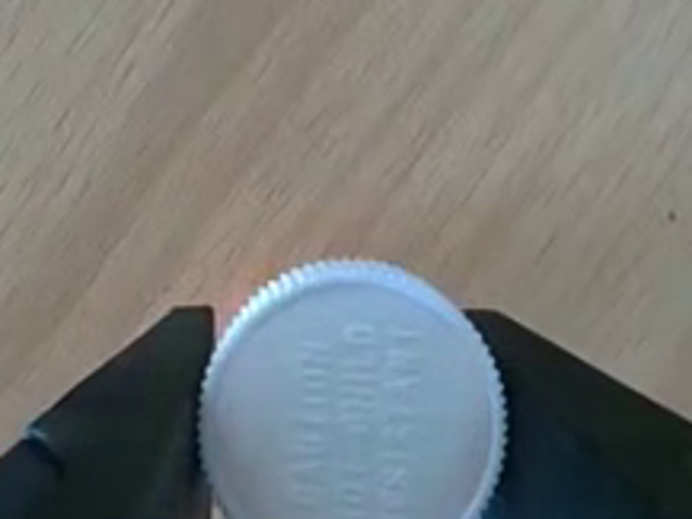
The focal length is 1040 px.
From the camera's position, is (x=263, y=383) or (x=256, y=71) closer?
(x=263, y=383)

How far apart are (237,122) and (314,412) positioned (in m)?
0.068

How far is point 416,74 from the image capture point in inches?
5.73

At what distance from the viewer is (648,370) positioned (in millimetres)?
150

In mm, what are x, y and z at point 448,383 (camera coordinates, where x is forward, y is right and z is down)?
(85, 8, 10)

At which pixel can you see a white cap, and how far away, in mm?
[349, 418], 84 mm

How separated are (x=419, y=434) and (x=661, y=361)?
76mm

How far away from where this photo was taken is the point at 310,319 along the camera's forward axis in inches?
3.33

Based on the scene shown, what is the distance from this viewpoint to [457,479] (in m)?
0.086

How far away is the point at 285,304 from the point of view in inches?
3.34

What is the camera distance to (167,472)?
2.91 inches

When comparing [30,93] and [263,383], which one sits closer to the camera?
[263,383]

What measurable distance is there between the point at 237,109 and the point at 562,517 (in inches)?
3.17

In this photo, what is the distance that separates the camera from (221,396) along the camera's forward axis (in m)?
0.084

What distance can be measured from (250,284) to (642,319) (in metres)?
0.055

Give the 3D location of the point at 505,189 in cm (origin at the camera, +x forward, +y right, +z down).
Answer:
(14.8, 2.2, -1.0)

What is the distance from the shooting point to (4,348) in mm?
143
